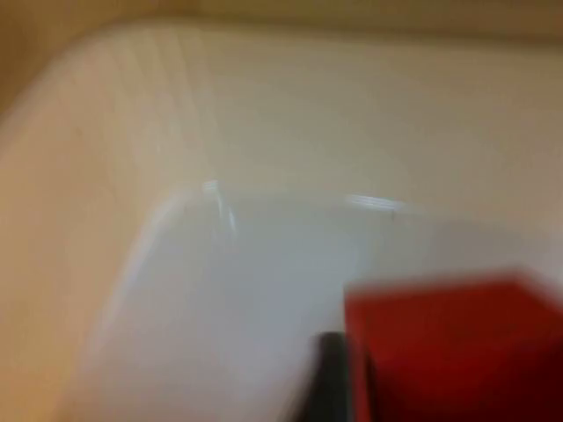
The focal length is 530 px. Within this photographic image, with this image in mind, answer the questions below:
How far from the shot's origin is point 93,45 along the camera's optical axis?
26.0 cm

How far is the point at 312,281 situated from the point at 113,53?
163 mm

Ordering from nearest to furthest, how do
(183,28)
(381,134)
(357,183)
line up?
(183,28) < (381,134) < (357,183)

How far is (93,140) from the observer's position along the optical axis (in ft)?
0.911

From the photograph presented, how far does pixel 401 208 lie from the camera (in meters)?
0.335

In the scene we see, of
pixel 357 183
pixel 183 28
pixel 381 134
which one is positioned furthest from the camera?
pixel 357 183

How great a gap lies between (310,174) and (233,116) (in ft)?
0.196

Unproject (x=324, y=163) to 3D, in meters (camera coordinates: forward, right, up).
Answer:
(0.318, 0.026, 0.038)

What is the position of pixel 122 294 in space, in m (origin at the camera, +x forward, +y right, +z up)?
(0.313, -0.092, -0.039)

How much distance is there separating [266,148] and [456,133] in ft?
0.351

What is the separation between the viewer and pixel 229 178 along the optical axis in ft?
1.133

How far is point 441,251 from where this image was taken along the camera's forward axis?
0.319 m

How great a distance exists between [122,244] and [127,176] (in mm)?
41

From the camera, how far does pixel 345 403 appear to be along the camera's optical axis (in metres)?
0.082

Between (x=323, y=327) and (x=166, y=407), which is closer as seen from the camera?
(x=166, y=407)

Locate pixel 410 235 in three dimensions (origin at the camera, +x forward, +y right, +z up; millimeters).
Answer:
(328, 79, -5)

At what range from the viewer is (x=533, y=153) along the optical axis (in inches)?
10.85

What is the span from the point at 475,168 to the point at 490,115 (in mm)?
39

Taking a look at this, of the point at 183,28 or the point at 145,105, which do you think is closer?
the point at 183,28

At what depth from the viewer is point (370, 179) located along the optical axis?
32.2 cm

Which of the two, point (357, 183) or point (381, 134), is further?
point (357, 183)

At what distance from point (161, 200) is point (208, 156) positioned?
0.043 metres

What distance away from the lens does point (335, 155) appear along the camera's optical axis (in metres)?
0.310
